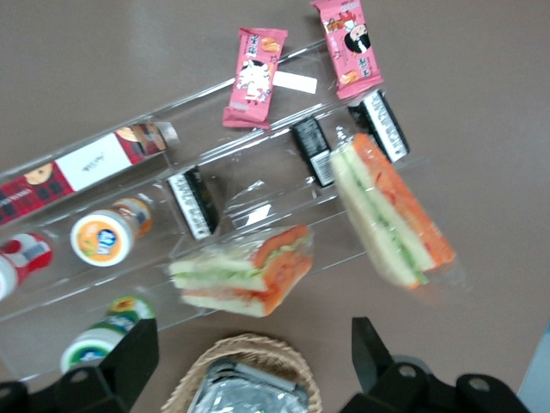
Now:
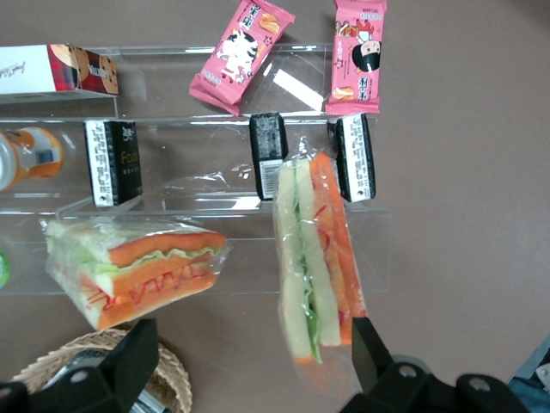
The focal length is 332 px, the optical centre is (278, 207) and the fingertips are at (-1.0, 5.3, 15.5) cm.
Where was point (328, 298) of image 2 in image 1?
[413, 237]
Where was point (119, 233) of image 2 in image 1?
[239, 249]
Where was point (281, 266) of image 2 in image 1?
[361, 230]
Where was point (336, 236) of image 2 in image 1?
[398, 191]
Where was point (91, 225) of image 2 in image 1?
[211, 253]
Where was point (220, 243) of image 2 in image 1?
[304, 232]
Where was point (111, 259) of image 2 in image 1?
[254, 265]
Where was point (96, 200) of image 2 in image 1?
[196, 235]
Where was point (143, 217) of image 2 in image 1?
[236, 235]
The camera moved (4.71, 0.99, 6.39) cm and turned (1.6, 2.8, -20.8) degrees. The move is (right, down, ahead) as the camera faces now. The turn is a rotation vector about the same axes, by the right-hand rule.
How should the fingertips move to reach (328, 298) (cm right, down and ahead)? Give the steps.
Match in image 1: (413, 237)
Lens distortion: small
With the camera's turn undone = (413, 237) rotated by (-1.6, -2.8, 20.8) degrees = (375, 288)
Disparity in x = 375 - 328 = 47 px
Pixels from centre = 375 - 278 = 97 px
Depth = (focal length * move right - pixels from centre * move ahead) / disparity = (332 * 4.71 - 97 * 6.39) / 47 = (1563.72 - 619.83) / 47 = 943.89 / 47 = 20.1 cm
Right of the camera = (x - centre x) * depth / focal length = (328 - 278) * 20.1 / 332 = 3.0 cm
Down from the camera = (y - centre y) * depth / focal length = (298 - 207) * 20.1 / 332 = 5.5 cm
From the fingertips = (right, down, depth) - fingertips = (3.0, 5.5, 20.1) - (-1.0, 5.3, 15.5) = (4.0, 0.2, 4.6) cm
Would closing now pinch that exact spot? no
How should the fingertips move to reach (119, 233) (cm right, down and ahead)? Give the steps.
Match in image 1: (239, 249)
Lens distortion: small
With the camera's turn undone = (239, 249) rotated by (-1.6, -2.8, 20.8) degrees = (208, 239)
Disparity in x = 208 - 119 = 89 px
Pixels from centre = 208 - 278 = -70 px
Depth = (focal length * move right - pixels from centre * move ahead) / disparity = (332 * 4.71 - (-70) * 6.39) / 89 = (1563.72 - (-447.3)) / 89 = 2011.02 / 89 = 22.6 cm
Right of the camera = (x - centre x) * depth / focal length = (119 - 278) * 22.6 / 332 = -10.8 cm
Down from the camera = (y - centre y) * depth / focal length = (233 - 207) * 22.6 / 332 = 1.8 cm
From the fingertips = (right, down, depth) - fingertips = (-10.8, 1.8, 22.6) - (-1.0, 5.3, 15.5) = (-9.8, -3.5, 7.1) cm
Would closing now pinch that exact spot? no
